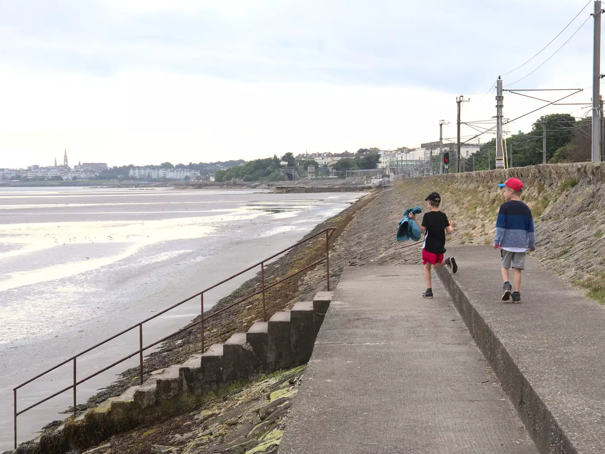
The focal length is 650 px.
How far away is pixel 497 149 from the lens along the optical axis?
108ft

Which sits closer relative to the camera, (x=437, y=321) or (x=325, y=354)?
(x=325, y=354)

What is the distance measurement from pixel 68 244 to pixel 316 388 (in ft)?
101

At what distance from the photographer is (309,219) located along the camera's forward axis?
48.5 m

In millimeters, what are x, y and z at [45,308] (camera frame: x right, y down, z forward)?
(-6494, 2061, 16640)

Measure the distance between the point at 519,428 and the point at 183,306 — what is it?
42.9 ft

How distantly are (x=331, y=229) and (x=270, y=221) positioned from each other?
38.3 metres

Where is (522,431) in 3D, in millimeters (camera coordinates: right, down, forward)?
(1345, 1253, 3954)

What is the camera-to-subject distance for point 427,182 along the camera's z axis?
5225cm

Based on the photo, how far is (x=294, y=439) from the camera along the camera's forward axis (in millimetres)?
3844

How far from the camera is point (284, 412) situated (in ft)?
17.4

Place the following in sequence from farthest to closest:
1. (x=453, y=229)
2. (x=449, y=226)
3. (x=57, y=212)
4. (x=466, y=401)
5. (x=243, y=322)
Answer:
(x=57, y=212), (x=453, y=229), (x=243, y=322), (x=449, y=226), (x=466, y=401)

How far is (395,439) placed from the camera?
380 centimetres

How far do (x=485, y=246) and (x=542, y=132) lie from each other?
209ft

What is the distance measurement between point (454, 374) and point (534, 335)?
723 mm

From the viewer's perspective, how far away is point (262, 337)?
7.84 metres

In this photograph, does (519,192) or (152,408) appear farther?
(152,408)

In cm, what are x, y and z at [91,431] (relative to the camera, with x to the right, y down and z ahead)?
(-255, 247, 793)

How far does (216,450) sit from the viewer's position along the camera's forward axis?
561 centimetres

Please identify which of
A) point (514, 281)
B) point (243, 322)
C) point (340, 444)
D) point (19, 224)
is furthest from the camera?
point (19, 224)

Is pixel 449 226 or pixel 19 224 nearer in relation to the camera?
pixel 449 226

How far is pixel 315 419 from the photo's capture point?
13.6 feet

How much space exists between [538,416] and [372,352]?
2.01 m
